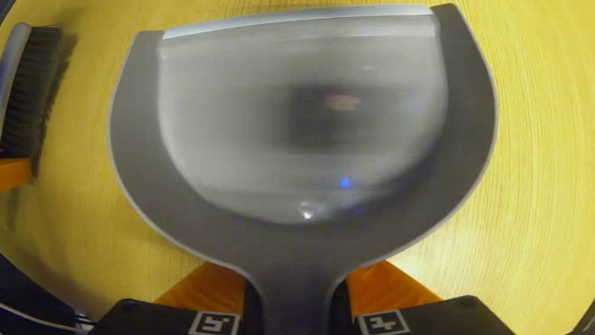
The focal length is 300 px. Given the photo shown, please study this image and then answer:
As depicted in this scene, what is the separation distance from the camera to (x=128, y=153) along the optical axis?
0.135 m

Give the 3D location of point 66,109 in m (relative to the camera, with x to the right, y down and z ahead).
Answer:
(-0.204, -0.045, 0.189)

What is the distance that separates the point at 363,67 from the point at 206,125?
100 millimetres

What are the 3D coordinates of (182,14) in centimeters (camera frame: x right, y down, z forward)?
(-9.2, -13.2, 18.3)

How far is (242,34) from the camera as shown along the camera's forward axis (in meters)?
0.152

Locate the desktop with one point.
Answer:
(578,99)

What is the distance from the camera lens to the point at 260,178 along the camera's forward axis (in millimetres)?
158

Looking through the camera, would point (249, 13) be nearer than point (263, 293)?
No

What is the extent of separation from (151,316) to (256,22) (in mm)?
170

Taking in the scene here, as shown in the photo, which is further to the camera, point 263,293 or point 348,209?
point 348,209

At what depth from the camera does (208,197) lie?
0.522 ft

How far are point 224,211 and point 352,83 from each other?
108mm

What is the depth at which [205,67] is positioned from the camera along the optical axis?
16.0 cm

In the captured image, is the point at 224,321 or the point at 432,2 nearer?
the point at 224,321

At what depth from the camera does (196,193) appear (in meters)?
0.158

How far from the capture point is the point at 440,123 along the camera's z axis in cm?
14.6

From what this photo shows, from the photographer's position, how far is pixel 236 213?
156 millimetres

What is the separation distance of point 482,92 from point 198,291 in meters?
0.166
